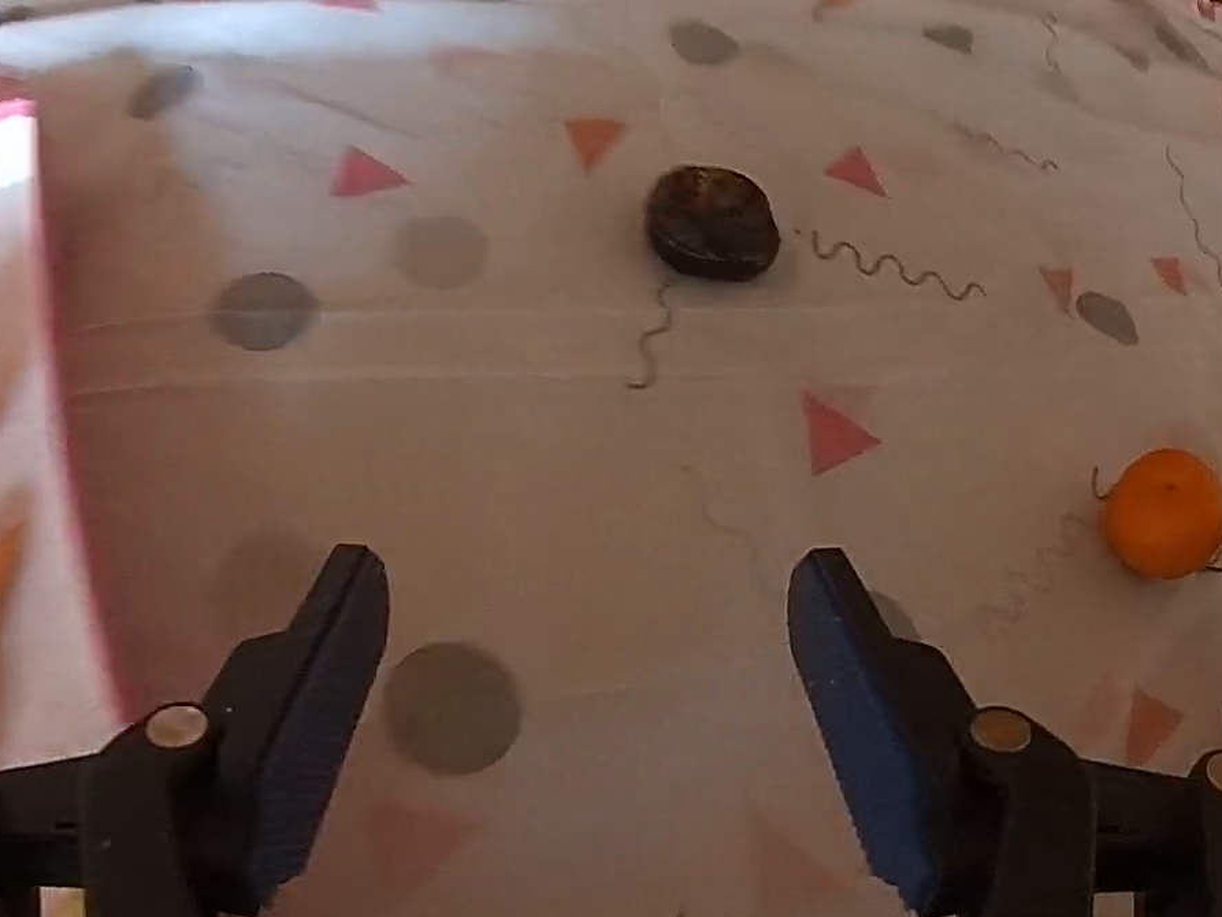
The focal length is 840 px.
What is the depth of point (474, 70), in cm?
30.8
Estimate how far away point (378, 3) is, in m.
0.308
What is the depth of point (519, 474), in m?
0.210
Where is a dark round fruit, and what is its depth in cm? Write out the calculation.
Location: (710, 223)
Edges: (646, 223), (776, 223)
Size in pixels = 776 - 646 = 130 px
True size: about 4.2 cm
Distance = focal length * true size / size in pixels = 840 * 4.2 / 130 = 27.1 cm
